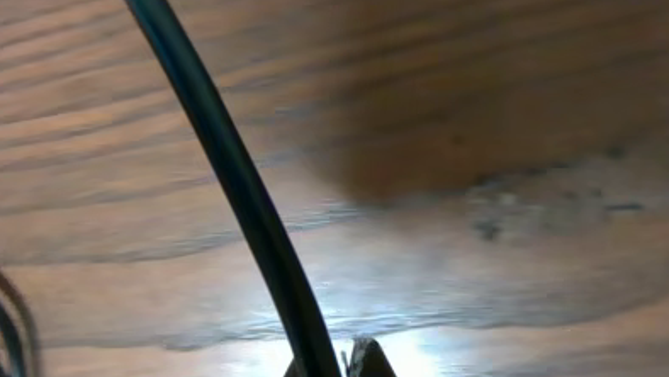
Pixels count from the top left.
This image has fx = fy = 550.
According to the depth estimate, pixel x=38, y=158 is 0.146 m from the camera.
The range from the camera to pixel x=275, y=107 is 0.133 m.
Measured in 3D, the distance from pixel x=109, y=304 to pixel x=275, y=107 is 0.072 m.
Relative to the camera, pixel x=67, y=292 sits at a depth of 0.151 m.
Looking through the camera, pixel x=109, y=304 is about 0.150 m away.
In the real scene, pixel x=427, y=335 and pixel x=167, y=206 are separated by 0.074 m, point to point.
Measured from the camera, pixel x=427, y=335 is 0.136 m away.
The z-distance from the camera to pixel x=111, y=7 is 0.135 m.
